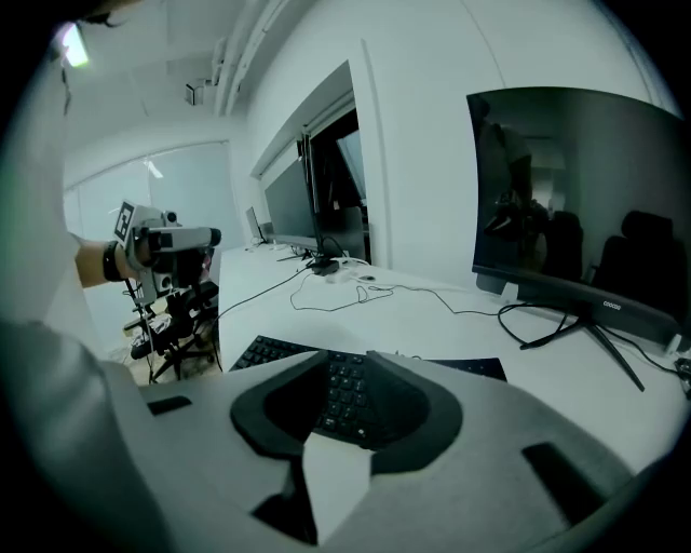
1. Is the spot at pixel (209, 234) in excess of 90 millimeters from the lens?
Yes.
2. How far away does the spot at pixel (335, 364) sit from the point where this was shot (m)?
0.232 meters.
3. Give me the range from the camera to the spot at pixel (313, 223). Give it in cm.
59.3 centimeters.
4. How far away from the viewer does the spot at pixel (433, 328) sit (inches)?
12.2 inches.
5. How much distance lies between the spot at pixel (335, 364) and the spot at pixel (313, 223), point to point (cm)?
50.1 centimeters.
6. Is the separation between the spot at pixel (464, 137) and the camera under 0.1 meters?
No.
